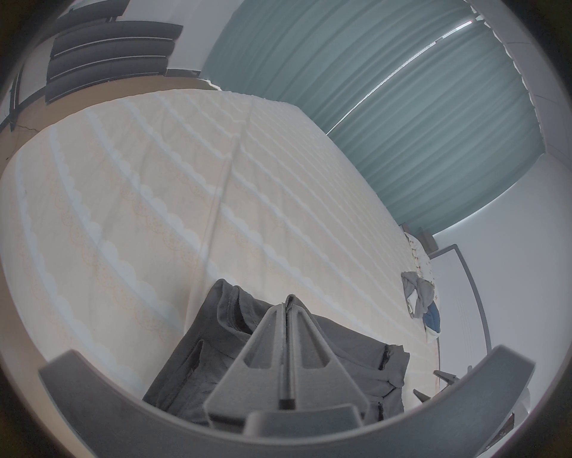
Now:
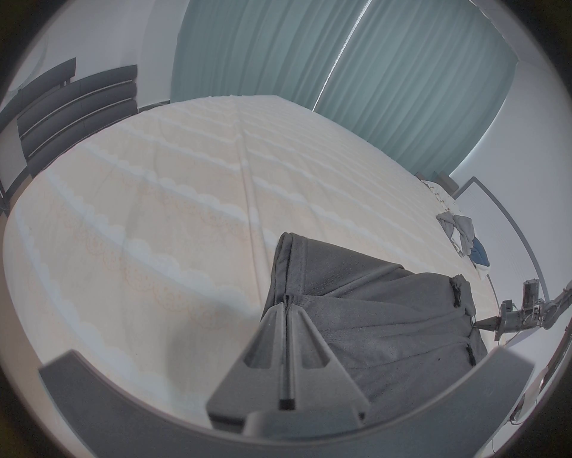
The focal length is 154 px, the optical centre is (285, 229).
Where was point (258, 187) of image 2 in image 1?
[223, 217]
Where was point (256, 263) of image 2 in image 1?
[193, 290]
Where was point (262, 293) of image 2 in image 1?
[190, 315]
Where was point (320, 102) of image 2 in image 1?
[337, 128]
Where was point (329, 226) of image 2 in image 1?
[273, 271]
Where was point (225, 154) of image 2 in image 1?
[208, 171]
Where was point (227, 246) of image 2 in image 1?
[176, 269]
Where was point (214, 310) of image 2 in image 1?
[152, 316]
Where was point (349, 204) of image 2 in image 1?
[305, 251]
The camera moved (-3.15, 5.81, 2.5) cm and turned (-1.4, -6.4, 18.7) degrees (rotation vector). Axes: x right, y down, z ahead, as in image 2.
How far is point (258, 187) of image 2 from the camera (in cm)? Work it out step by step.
Match in image 1: (223, 217)
Lens distortion: small
Without the rotation = (223, 217) rotated by (1.4, 6.4, -18.7) degrees = (241, 231)
Disparity in y = 231 - 187 = 44 px
Pixels from centre = 231 - 229 = 2 px
Depth = (focal length · move down - pixels from centre · move ahead) / disparity = (154 · 5.81 - 2 · 2.5) / 44 = (894.74 - 5) / 44 = 889.74 / 44 = 20.2 cm
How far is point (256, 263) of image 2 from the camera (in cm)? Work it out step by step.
Match in image 1: (193, 290)
Lens distortion: too large to triangulate
Depth ≈ 12.9 cm
